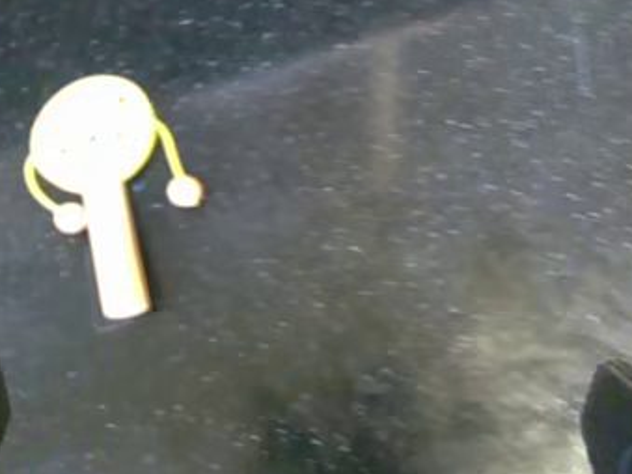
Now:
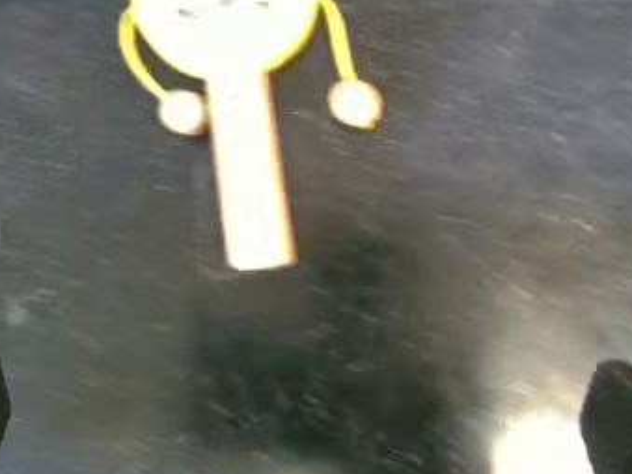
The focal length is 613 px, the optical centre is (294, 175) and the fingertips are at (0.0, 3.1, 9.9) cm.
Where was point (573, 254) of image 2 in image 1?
[348, 270]
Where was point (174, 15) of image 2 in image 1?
[59, 154]
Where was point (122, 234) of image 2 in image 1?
[38, 312]
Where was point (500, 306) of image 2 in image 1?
[303, 316]
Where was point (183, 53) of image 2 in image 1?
[66, 178]
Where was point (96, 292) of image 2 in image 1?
[23, 357]
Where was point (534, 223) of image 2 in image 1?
[320, 253]
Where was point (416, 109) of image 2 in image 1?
[229, 188]
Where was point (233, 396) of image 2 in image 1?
[122, 415]
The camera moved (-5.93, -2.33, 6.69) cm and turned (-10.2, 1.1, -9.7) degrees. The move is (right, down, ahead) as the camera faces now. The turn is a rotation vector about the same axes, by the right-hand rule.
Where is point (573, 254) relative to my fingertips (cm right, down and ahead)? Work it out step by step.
In image 1: (348, 270)
Lens distortion: small
Without the rotation = (348, 270) rotated by (10.2, -1.1, 9.7) degrees = (328, 167)
Parallax in x = 328 − 573 = -245 px
Pixels from centre = 328 − 294 = 34 px
Depth = (focal length × move right − pixels from centre × move ahead) / parallax = (613 × (-5.93) − 34 × 6.69) / (-245) = (-3635.09 − 227.46) / (-245) = -3862.55 / (-245) = 15.8 cm
Right of the camera = (x − centre x) × depth / focal length = (573 − 294) × 15.8 / 613 = 7.2 cm
Down from the camera = (y − centre y) × depth / focal length = (254 − 175) × 15.8 / 613 = 2.0 cm
From the fingertips = (right, down, depth) − fingertips = (7.2, 2.0, 15.8) − (0.0, 3.1, 9.9) = (7.2, -1.1, 5.9) cm
Would closing now pinch that exact spot? no
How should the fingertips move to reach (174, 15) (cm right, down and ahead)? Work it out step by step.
In image 1: (59, 154)
Lens distortion: small
Without the rotation = (59, 154) rotated by (10.2, -1.1, 9.7) degrees = (55, 1)
Parallax in x = 55 − 174 = -119 px
Pixels from centre = 55 − 294 = -239 px
Depth = (focal length × move right − pixels from centre × move ahead) / parallax = (613 × (-5.93) − (-239) × 6.69) / (-119) = (-3635.09 − (-1598.91)) / (-119) = -2036.18 / (-119) = 17.1 cm
Right of the camera = (x − centre x) × depth / focal length = (174 − 294) × 17.1 / 613 = -3.3 cm
Down from the camera = (y − centre y) × depth / focal length = (15 − 175) × 17.1 / 613 = -4.5 cm
From the fingertips = (right, down, depth) − fingertips = (-3.3, -4.5, 17.1) − (0.0, 3.1, 9.9) = (-3.3, -7.6, 7.2) cm
Would closing now pinch that exact spot? no
